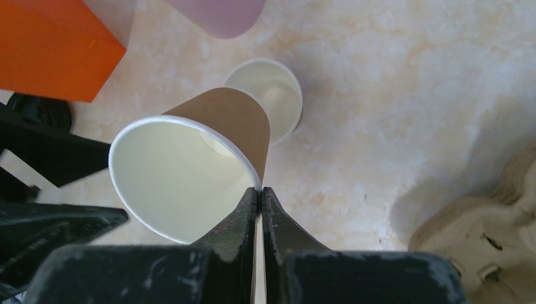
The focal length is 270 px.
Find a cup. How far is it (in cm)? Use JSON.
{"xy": [186, 161], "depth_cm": 19.3}
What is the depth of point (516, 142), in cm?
28.7
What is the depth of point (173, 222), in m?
0.171
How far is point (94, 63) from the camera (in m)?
0.399
